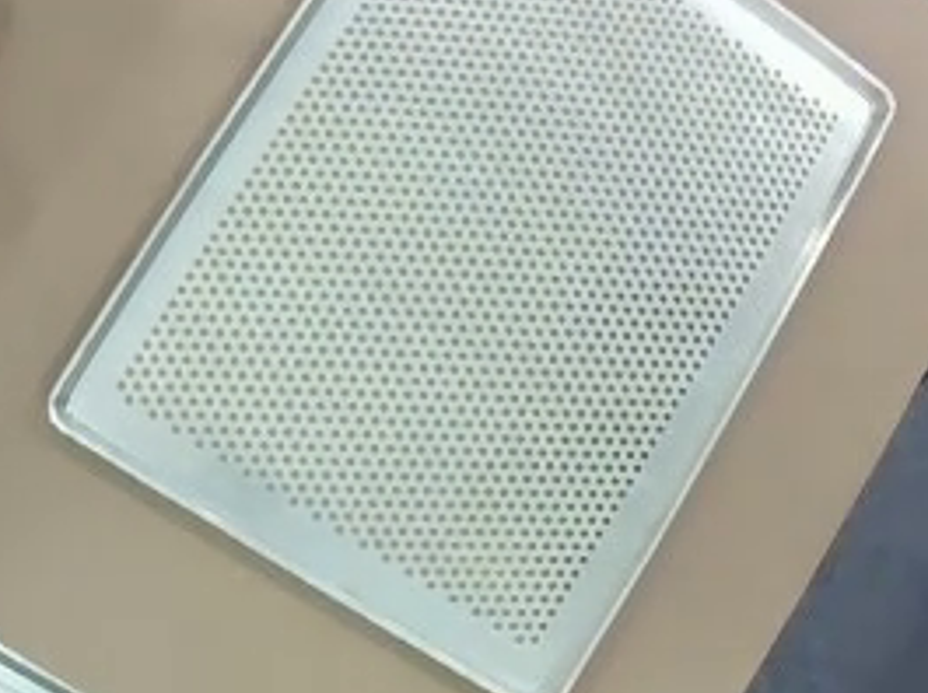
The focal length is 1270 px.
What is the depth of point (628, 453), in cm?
66.0
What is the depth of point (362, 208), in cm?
64.1
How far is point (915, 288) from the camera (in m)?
0.680
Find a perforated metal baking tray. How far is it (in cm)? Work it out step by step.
Position in the image: (435, 334)
Edges: (241, 99), (733, 401)
Span in pixels = √((733 − 241)² + (401 − 99)²) = 577 px
Real span ≈ 30.5 cm
Distance = focal length × real span / span in pixels = 1270 × 30.5 / 577 = 67.1 cm
